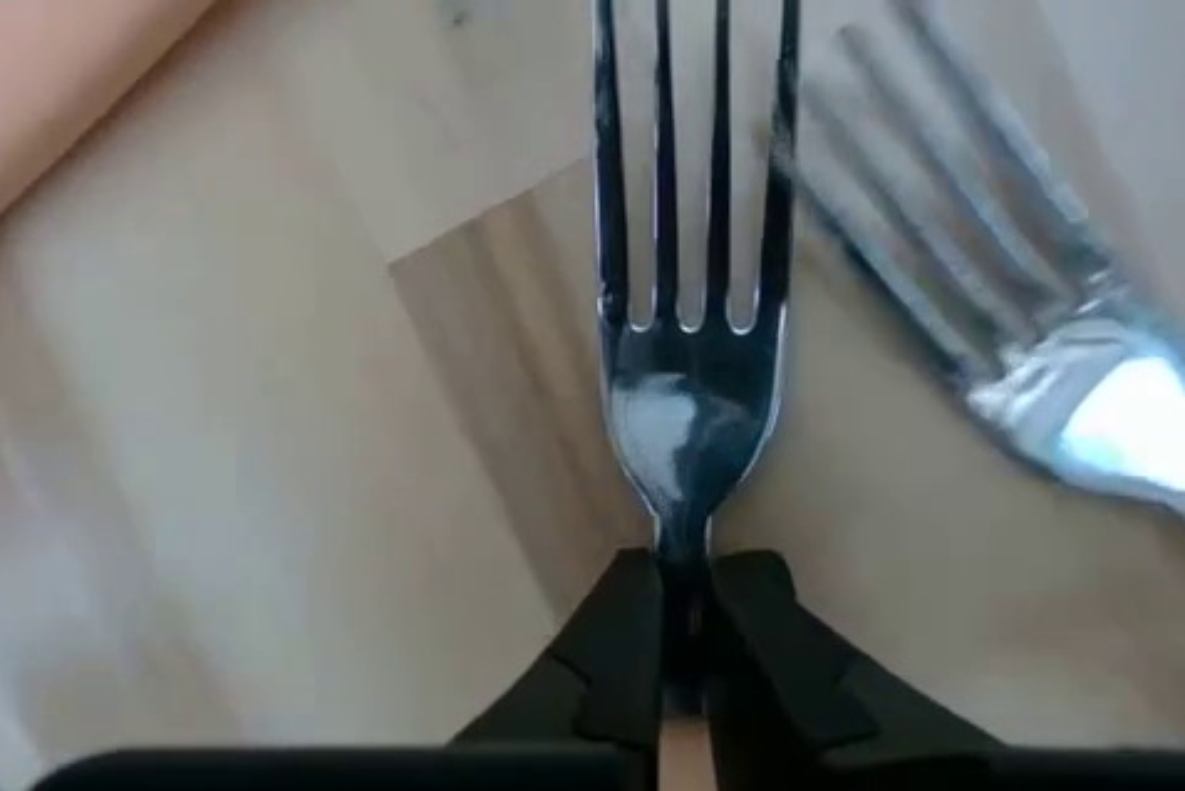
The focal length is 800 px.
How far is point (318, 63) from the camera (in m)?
0.111
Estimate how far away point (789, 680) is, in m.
0.070
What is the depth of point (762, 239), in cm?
9.3
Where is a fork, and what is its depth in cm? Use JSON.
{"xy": [1064, 360], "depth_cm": 9.1}
